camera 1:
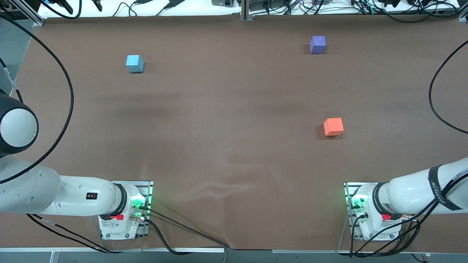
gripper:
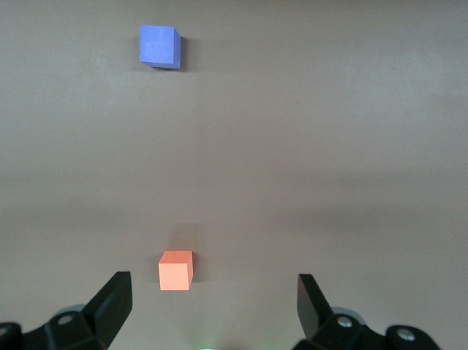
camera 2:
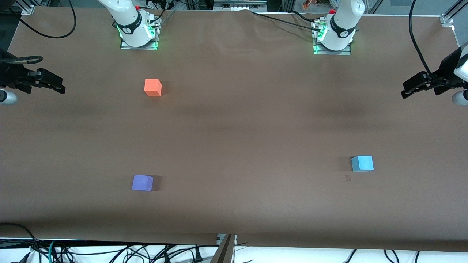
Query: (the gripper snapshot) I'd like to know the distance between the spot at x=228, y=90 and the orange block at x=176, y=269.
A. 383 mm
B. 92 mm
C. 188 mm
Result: A. 383 mm
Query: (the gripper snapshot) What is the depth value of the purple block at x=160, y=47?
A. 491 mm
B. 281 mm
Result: A. 491 mm
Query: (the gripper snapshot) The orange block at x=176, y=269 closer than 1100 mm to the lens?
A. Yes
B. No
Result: A. Yes
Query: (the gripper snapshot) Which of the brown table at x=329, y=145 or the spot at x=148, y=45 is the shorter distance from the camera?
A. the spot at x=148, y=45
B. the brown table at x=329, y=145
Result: A. the spot at x=148, y=45
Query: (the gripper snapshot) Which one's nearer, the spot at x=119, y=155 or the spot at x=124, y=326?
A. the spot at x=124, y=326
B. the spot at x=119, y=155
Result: B. the spot at x=119, y=155
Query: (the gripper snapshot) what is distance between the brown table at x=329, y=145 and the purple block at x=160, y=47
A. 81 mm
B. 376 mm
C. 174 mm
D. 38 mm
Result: B. 376 mm
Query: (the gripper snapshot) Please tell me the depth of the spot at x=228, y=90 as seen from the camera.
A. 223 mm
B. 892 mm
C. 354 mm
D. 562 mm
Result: D. 562 mm
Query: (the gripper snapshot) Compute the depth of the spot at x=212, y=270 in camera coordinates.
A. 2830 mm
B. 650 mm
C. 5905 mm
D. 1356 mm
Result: B. 650 mm
